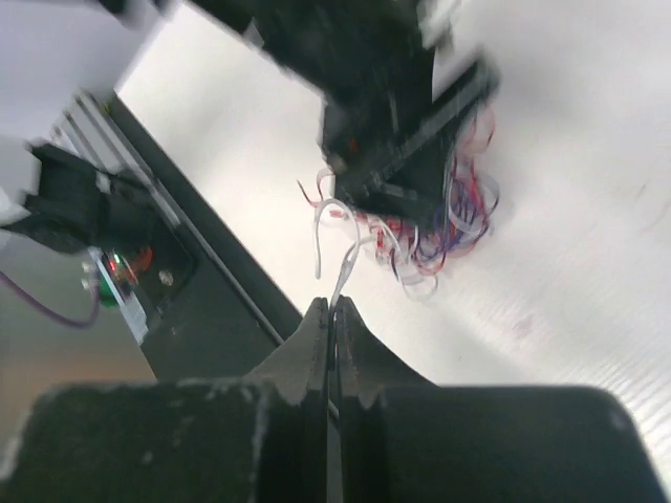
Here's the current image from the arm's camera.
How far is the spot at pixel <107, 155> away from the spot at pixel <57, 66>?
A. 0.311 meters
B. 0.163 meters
B. 0.163 meters
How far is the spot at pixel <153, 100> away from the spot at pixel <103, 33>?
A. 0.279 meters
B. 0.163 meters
B. 0.163 meters
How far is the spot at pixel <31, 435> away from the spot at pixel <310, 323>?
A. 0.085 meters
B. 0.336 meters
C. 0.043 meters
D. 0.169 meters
A. 0.085 meters
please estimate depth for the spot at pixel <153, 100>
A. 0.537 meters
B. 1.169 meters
A. 0.537 meters
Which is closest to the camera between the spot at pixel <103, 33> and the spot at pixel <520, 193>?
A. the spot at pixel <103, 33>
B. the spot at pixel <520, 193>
B. the spot at pixel <520, 193>
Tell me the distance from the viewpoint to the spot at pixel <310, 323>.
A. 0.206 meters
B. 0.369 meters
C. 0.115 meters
C. 0.115 meters
